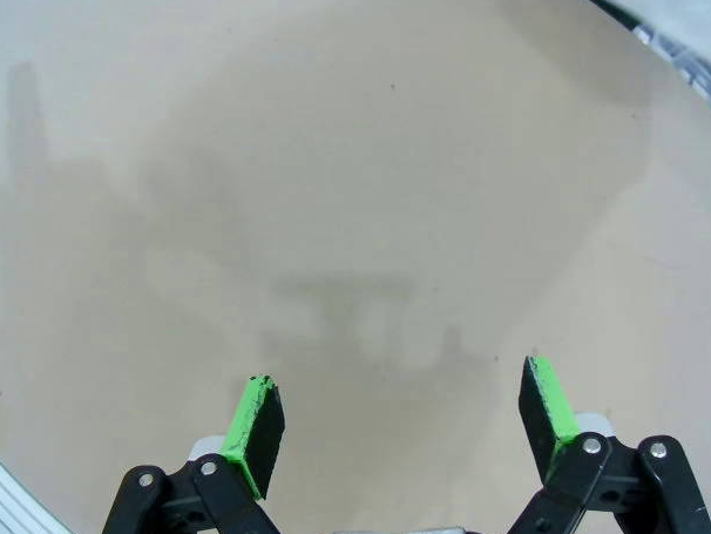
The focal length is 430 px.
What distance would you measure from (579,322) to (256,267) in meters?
0.218

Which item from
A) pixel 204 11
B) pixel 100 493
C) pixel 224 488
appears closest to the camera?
pixel 224 488

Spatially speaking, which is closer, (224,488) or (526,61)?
(224,488)

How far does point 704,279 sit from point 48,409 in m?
0.526

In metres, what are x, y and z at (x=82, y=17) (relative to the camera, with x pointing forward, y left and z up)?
(0.268, 0.235, 0.218)

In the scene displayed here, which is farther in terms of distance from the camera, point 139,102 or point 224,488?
point 139,102

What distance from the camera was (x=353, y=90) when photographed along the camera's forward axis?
0.273 m

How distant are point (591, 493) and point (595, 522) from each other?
0.888 ft

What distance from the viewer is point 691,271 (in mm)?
279

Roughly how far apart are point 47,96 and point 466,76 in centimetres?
32.6

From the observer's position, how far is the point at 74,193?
0.251 metres

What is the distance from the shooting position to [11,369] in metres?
0.232

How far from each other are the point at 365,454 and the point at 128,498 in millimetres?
188

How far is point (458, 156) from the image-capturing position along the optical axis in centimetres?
27.2

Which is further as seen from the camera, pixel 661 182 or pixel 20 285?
pixel 661 182

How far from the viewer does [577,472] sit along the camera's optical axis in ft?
0.248

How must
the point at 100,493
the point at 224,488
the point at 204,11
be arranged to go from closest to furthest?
1. the point at 224,488
2. the point at 100,493
3. the point at 204,11

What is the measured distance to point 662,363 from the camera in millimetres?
268

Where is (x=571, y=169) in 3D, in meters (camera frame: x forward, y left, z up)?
(0.278, -0.158, 0.072)

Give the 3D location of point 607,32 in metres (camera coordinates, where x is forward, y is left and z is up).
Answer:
(0.300, -0.230, 0.216)

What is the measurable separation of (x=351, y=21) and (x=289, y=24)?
4.6 centimetres

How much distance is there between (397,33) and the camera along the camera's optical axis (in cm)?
28.1

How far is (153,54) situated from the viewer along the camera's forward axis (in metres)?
0.268
